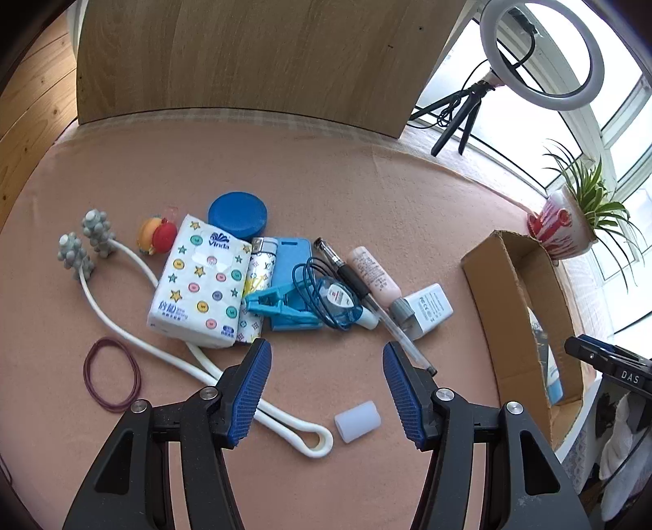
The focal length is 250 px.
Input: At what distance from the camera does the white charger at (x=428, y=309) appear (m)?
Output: 0.197 metres.
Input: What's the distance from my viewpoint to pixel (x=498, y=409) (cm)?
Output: 6.5 centimetres.
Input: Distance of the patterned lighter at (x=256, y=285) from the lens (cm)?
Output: 16.9 centimetres.
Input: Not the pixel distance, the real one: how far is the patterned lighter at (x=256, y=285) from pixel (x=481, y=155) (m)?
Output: 0.711 metres.
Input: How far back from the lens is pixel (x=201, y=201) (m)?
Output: 0.199 metres.
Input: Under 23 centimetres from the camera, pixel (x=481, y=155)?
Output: No.
